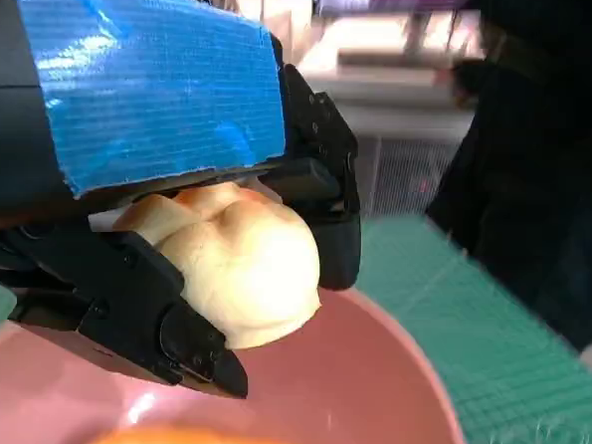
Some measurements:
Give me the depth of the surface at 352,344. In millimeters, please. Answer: Looks like 196 mm.
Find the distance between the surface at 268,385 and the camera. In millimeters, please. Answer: Around 222 mm.
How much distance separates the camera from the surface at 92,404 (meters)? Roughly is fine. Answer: Somewhere near 0.20 m.
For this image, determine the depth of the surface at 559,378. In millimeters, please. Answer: It's about 264 mm away.
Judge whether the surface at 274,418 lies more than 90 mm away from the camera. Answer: Yes.
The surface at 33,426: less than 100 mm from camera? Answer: No.
